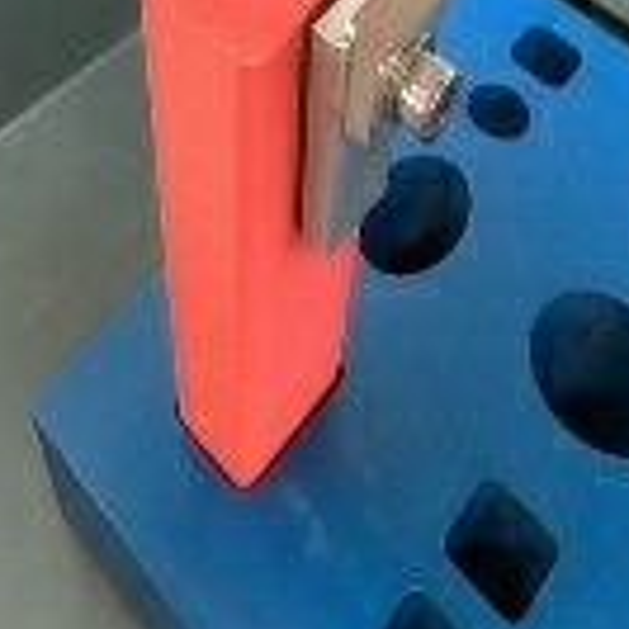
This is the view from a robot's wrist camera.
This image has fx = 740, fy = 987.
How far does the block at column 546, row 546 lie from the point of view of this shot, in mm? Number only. 199
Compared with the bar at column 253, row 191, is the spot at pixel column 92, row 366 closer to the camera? No
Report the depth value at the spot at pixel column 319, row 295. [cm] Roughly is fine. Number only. 17
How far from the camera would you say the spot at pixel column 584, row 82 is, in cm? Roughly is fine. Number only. 28
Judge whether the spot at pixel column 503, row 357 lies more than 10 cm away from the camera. Yes
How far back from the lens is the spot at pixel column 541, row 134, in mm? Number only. 263
